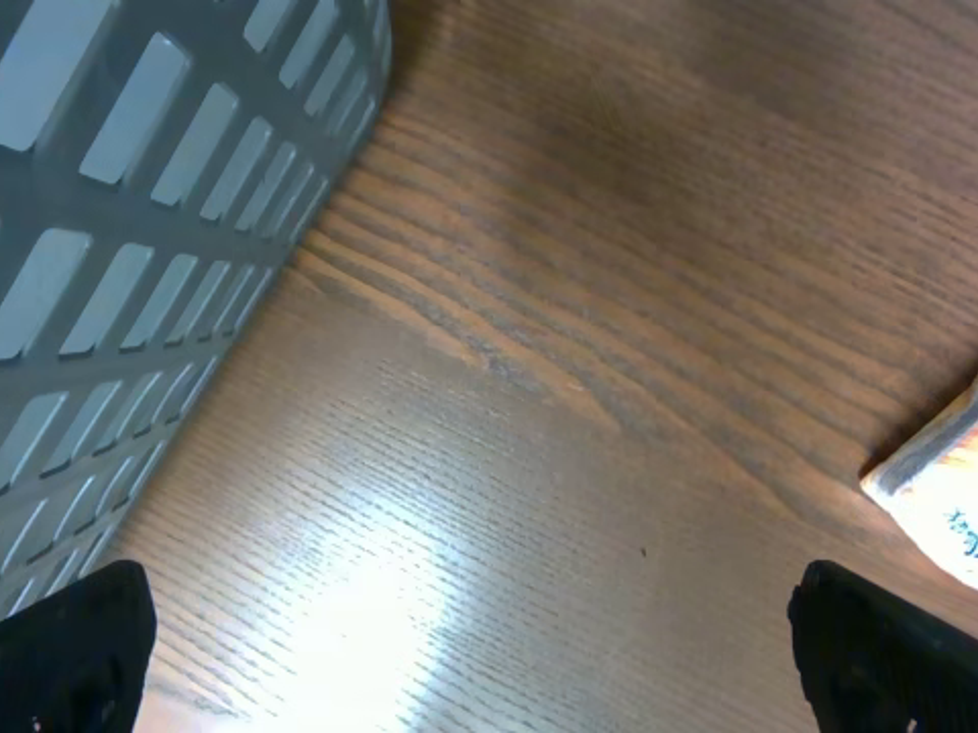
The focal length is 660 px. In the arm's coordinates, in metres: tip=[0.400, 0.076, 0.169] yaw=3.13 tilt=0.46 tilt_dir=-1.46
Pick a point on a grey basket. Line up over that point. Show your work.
Grey basket: at (82, 151)
Going straight down, the gripper lands at: (488, 448)
Gap right in the image ≈ -0.061 m
Gap up in the image ≈ 0.067 m
Image right, in the arm's axes = (cos(yaw), sin(yaw)) = (cos(3.13), sin(3.13)) = (-1.000, 0.012)
Image up, in the arm's axes = (-sin(yaw), cos(yaw)) = (-0.012, -1.000)
Move = gap right × image right + gap up × image up = -0.061 × (-1.000, 0.012) + 0.067 × (-0.012, -1.000) = (0.060, -0.068) m
Goal = tip + move = (0.400, 0.076) + (0.060, -0.068) = (0.460, 0.008) m
Distance to move = √(0.060² + (-0.068)²) = 0.091 m
Lined up to begin with (within 0.02 m)? 0.091 ≥ 0.02, so no
